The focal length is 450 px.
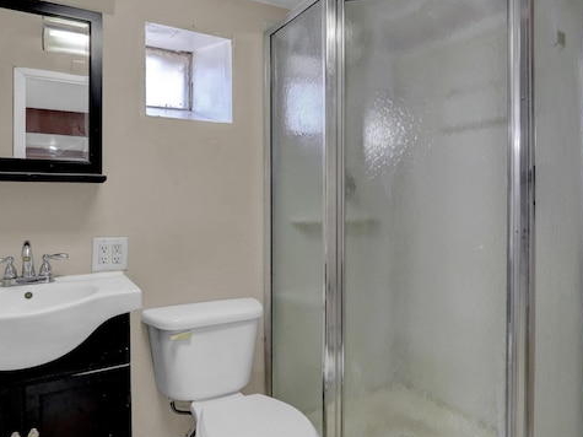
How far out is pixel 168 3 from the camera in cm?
184

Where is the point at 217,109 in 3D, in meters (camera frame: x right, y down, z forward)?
(-0.33, -0.48, 1.99)

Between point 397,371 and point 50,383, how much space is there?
1219 millimetres

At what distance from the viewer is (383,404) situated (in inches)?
69.5

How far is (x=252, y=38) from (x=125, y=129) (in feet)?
2.41

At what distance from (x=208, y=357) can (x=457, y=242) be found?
1.02 meters

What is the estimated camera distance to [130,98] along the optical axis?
1.74m

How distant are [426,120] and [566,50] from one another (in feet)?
1.71

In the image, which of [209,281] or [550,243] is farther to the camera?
[209,281]

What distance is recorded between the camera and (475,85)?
160 cm

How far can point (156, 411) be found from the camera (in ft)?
5.93

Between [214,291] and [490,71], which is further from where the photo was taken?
[214,291]

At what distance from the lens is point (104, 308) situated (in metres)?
1.29

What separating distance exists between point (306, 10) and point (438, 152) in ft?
2.58

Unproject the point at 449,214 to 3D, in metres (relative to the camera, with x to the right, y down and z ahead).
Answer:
(0.57, -0.01, 1.67)

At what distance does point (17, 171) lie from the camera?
4.88 feet

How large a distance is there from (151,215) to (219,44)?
2.72ft

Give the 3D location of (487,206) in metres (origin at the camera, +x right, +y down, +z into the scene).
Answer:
(0.67, -0.04, 1.59)

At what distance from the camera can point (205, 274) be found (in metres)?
1.93

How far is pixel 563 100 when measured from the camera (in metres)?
1.63
